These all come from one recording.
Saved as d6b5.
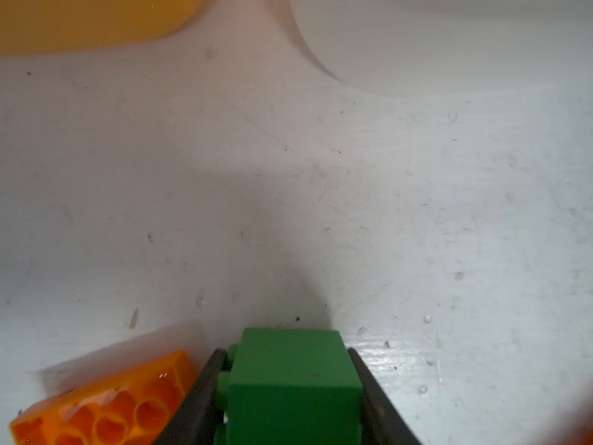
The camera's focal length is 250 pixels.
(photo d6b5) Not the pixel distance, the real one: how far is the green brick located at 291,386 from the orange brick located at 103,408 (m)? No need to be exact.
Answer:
about 0.08 m
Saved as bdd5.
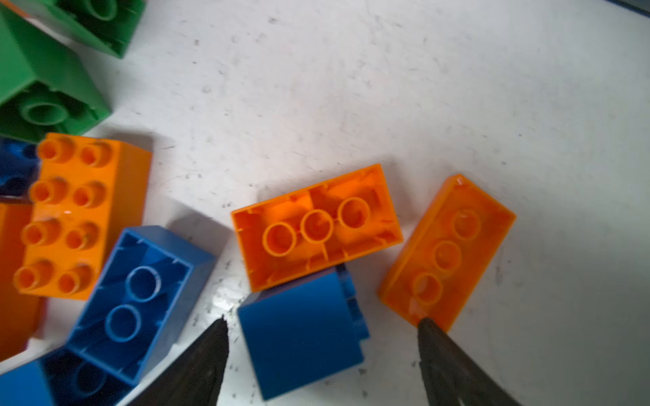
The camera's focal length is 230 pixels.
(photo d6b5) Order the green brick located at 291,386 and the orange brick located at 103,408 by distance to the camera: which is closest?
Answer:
the green brick
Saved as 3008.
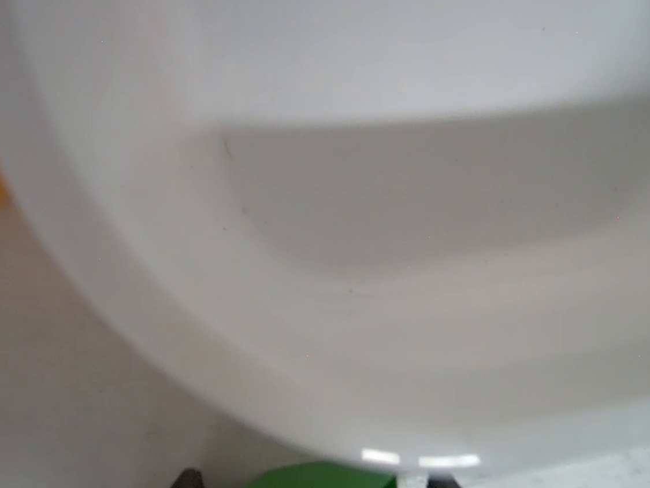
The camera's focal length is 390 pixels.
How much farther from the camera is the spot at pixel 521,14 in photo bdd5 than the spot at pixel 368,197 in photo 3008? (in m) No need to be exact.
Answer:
0.02 m
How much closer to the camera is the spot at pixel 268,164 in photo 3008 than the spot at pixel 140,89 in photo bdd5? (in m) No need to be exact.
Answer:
0.02 m
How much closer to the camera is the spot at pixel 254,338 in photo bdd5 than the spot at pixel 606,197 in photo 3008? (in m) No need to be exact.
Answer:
0.03 m
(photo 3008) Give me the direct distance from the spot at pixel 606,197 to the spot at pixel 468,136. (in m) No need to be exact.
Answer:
about 0.04 m
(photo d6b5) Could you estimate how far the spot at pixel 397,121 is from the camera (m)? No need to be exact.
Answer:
about 0.10 m
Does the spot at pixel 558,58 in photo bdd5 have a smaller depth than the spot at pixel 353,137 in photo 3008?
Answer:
nope
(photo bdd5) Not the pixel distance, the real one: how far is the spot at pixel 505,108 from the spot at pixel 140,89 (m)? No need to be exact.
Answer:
about 0.19 m
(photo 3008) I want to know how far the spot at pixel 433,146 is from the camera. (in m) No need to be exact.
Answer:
about 0.10 m
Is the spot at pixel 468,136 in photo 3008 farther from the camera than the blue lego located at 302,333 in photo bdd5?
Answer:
yep
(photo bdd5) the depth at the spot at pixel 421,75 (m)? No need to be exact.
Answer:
about 0.12 m
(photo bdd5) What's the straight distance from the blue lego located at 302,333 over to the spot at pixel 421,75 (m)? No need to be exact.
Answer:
about 0.13 m
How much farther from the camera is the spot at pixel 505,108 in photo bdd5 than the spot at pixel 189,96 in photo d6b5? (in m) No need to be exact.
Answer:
0.02 m
